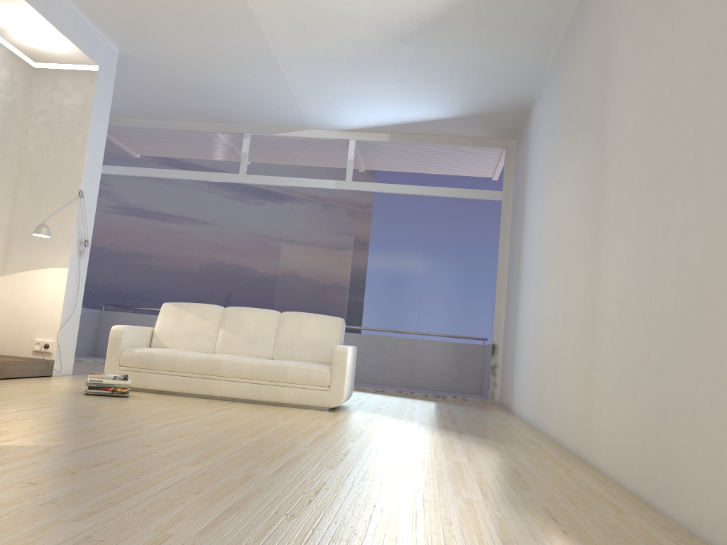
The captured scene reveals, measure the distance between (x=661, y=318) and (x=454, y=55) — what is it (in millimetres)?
4335

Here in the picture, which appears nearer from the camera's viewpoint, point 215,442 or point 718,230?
point 718,230

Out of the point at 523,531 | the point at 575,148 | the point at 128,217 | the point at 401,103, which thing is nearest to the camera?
the point at 523,531

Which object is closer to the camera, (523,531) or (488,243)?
(523,531)

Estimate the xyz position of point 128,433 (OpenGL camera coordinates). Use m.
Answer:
(-1.24, -0.86, -3.34)

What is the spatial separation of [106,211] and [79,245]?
6.59 metres

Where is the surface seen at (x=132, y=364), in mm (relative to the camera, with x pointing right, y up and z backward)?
(-2044, -813, -5569)

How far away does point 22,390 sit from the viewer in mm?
4832

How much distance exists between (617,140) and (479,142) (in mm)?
5122

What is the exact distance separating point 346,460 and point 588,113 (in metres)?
3.03

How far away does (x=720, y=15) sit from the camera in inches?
96.2

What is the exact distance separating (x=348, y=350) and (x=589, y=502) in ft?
9.75

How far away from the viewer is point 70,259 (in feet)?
20.9

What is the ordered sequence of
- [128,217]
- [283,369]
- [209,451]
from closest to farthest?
[209,451]
[283,369]
[128,217]

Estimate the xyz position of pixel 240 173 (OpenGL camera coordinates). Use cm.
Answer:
(-176, 142, -902)

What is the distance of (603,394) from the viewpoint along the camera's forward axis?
3581 millimetres

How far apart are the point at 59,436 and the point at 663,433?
110 inches

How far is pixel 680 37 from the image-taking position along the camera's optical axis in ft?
9.33

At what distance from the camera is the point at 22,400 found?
427cm

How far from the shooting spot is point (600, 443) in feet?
11.7

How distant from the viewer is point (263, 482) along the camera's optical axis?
250 centimetres

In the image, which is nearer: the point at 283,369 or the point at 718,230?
the point at 718,230

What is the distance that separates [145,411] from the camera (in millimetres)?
4271
